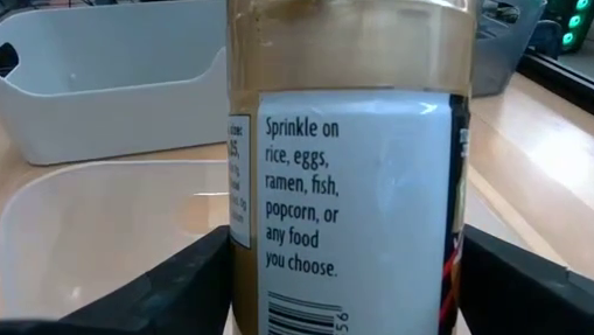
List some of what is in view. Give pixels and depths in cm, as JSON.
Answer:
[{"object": "tan spice jar", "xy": [348, 182], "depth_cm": 7.0}]

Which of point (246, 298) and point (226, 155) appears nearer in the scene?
point (246, 298)

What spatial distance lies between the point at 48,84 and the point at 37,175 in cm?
13.8

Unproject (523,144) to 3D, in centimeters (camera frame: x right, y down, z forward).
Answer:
(18.2, -1.9, 30.0)

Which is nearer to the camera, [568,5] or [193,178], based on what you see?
[193,178]

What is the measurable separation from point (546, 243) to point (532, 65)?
26.2 centimetres

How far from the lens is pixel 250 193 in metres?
0.079

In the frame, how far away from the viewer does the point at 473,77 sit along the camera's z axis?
35.4 cm

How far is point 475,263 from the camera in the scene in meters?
0.087

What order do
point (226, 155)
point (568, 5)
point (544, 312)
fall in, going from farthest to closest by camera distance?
point (568, 5) > point (226, 155) > point (544, 312)

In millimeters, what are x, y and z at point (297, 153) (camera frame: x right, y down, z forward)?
(0, -3, 72)

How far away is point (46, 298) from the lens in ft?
0.627

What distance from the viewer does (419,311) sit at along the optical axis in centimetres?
7.6

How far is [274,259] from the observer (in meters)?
0.077

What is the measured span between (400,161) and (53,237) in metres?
0.232

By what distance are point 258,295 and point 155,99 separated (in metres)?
0.217

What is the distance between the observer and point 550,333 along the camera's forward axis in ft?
0.214

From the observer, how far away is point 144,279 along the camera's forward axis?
71 millimetres
